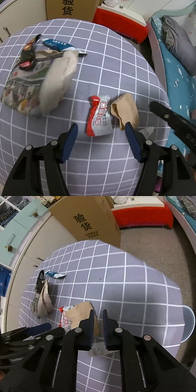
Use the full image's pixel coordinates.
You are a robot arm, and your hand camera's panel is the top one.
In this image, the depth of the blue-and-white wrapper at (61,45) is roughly 0.14 m.
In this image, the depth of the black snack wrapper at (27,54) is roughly 0.11 m.
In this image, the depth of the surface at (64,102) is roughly 0.14 m.
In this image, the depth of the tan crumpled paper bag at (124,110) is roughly 0.14 m.
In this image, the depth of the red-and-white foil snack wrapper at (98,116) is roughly 0.14 m.
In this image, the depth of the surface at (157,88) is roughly 0.20 m.
